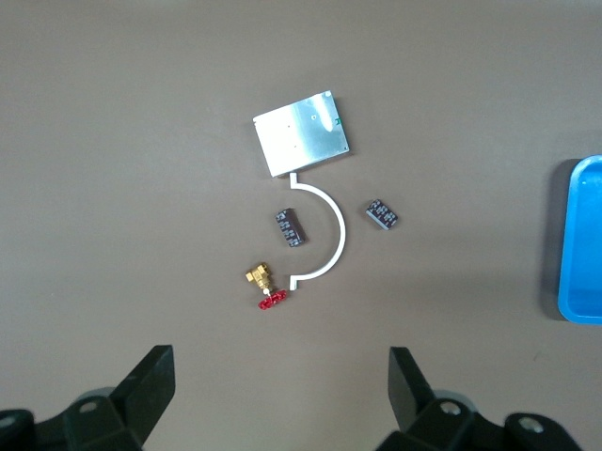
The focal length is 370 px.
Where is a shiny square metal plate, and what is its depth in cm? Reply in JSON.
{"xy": [302, 133], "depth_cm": 57.4}
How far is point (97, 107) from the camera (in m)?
0.641
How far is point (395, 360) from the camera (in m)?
0.140
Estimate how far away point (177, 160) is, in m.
0.638
